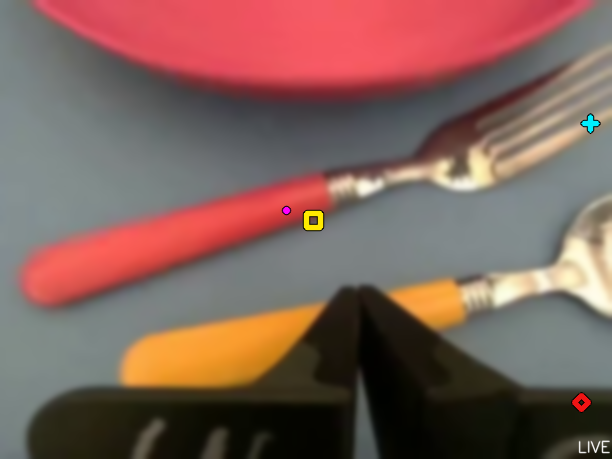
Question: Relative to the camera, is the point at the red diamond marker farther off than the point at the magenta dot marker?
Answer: nope

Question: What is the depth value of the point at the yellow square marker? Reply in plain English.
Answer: The camera is separated from the point at the yellow square marker by 13.1 cm.

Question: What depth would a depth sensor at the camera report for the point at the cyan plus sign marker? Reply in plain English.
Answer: From the lens, the point at the cyan plus sign marker is about 13.7 cm away.

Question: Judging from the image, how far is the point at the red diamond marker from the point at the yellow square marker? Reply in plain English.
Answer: The real-world distance between the point at the red diamond marker and the point at the yellow square marker is approximately 10.1 cm.

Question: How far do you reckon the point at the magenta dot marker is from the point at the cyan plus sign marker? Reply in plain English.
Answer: Measured in 3D, the distance from the point at the magenta dot marker to the point at the cyan plus sign marker is 10.8 cm.

